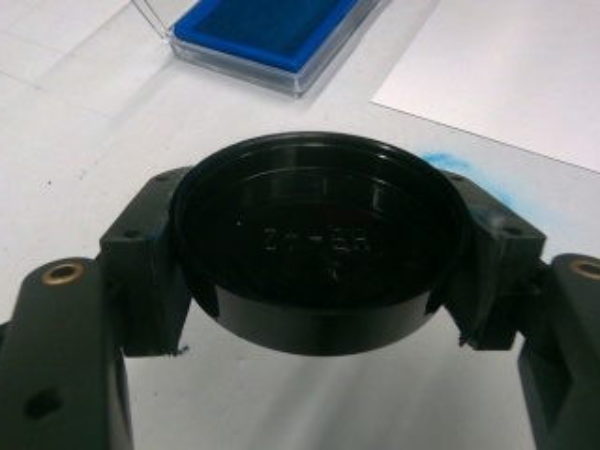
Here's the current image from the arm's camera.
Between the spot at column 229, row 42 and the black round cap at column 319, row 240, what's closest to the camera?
The black round cap at column 319, row 240.
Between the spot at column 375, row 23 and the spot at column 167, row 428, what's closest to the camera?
The spot at column 167, row 428.
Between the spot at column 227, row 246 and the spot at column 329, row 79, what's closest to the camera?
The spot at column 227, row 246.
